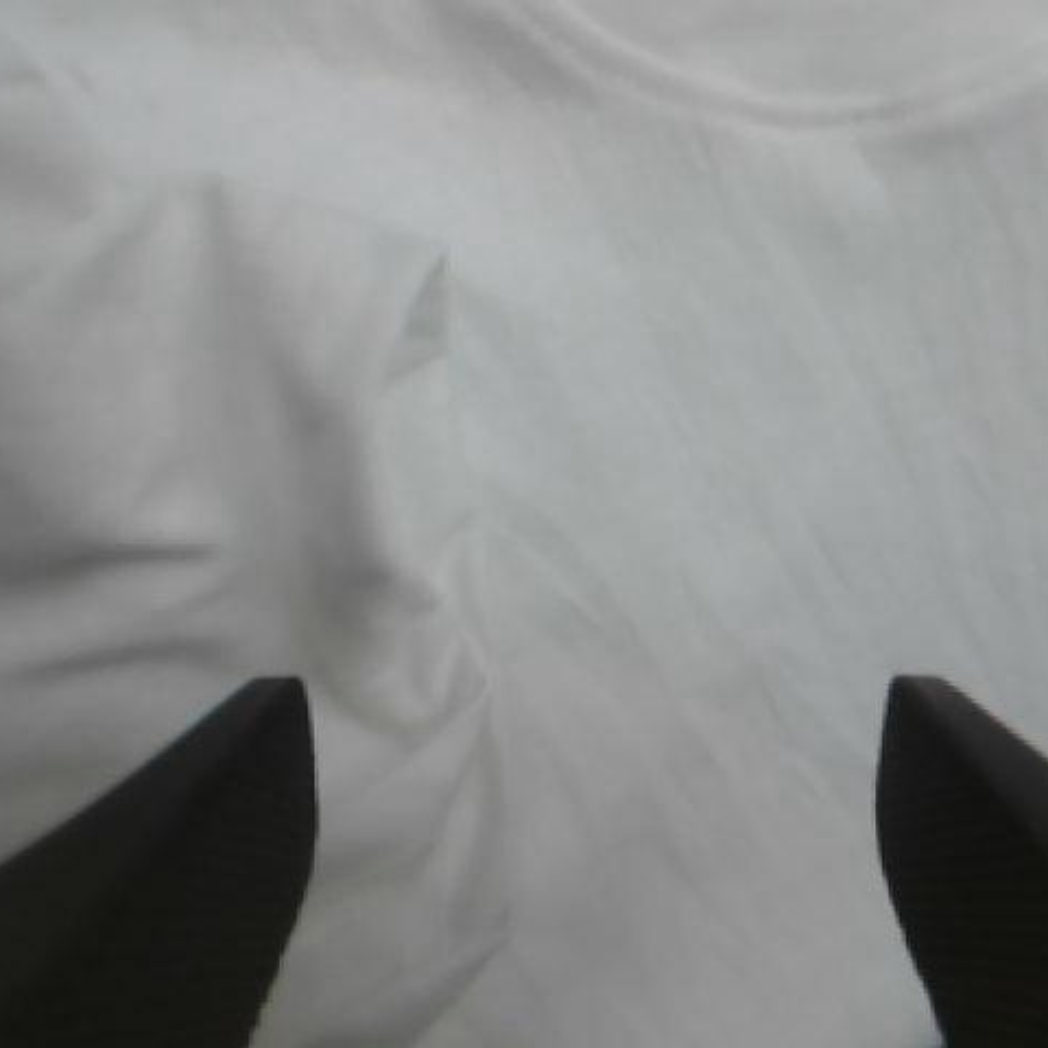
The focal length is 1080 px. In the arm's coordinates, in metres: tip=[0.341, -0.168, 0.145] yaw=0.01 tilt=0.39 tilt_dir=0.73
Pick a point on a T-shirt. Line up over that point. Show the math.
T-shirt: pixel (780, 391)
Spot straight below the gripper: (495, 623)
Gap right in the image ≈ 0.052 m
Gap up in the image ≈ 0.036 m
Image right, in the arm's axes = (cos(yaw), sin(yaw)) = (cos(0.01), sin(0.01)) = (1.000, 0.010)
Image up, in the arm's axes = (-sin(yaw), cos(yaw)) = (-0.010, 1.000)
Move = gap right × image right + gap up × image up = 0.052 × (1.000, 0.010) + 0.036 × (-0.010, 1.000) = (0.052, 0.037) m
Goal = tip + move = (0.341, -0.168) + (0.052, 0.037) = (0.393, -0.131) m
Length of the move = √(0.052² + 0.037²) = 0.064 m
Lined up before moving (within 0.02 m)? 0.064 ≥ 0.02, so no
